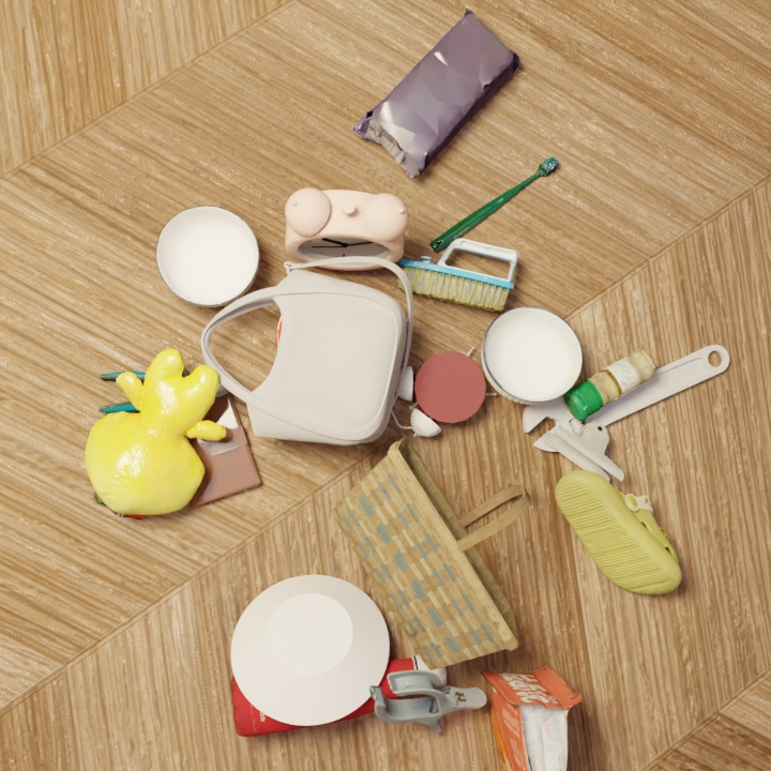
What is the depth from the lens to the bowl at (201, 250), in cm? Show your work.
Opposite edges: (155, 256), (259, 256)
Actual size parallel to the image plane ≈ 11.8 cm
Size in pixels = 259 - 155 = 104 px
Focal length ≈ 980 px
Distance = focal length * actual size / size in pixels = 980 * 11.8 / 104 = 111.2 cm
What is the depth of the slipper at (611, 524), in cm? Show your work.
Opposite edges: (580, 469), (662, 594)
Actual size parallel to the image plane ≈ 17.6 cm
Size in pixels = sqrt((662 - 580)^2 + (594 - 469)^2) = 149 px
Distance = focal length * actual size / size in pixels = 980 * 17.6 / 149 = 115.8 cm
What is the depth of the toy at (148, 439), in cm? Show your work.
Opposite edges: (200, 365), (123, 515)
Actual size parallel to the image plane ≈ 18.6 cm
Size in pixels = sqrt((200 - 123)^2 + (515 - 365)^2) = 169 px
Distance = focal length * actual size / size in pixels = 980 * 18.6 / 169 = 107.9 cm
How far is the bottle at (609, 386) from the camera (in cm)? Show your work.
Opposite edges: (568, 411), (650, 357)
Actual size parallel to the image plane ≈ 11.5 cm
Size in pixels = sqrt((650 - 568)^2 + (411 - 357)^2) = 98 px
Distance = focal length * actual size / size in pixels = 980 * 11.5 / 98 = 115.0 cm
